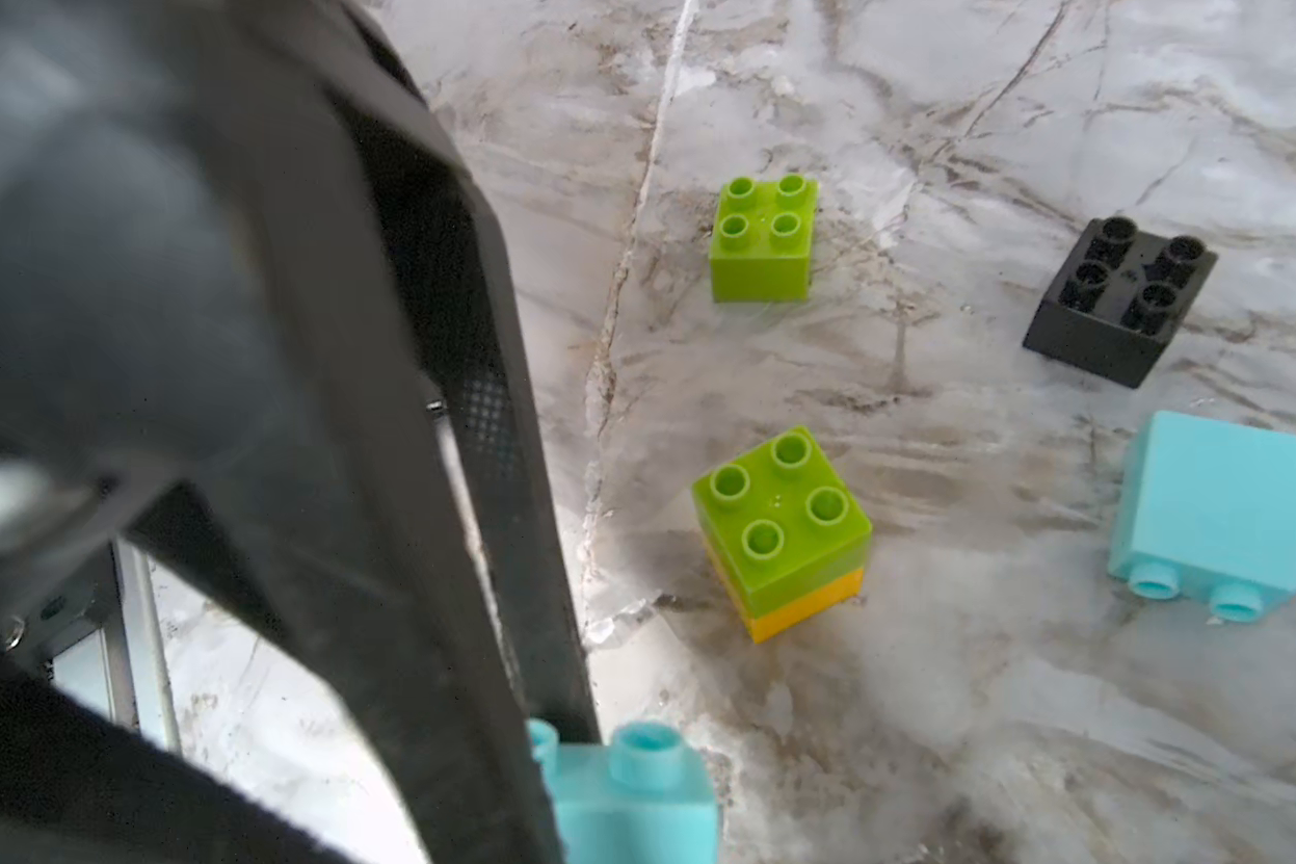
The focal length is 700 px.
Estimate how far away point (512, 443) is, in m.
0.091
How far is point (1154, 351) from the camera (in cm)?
18.3
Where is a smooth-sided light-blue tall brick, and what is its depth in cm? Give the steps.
Pixel: (1216, 482)
Edges: (1198, 600), (1232, 423)
Span in the image = √((1232 − 1198)² + (600 − 423)²) = 180 px
Actual span ≈ 4.1 cm
Distance = focal length × actual span / span in the image = 700 × 4.1 / 180 = 15.9 cm
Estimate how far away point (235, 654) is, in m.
0.236
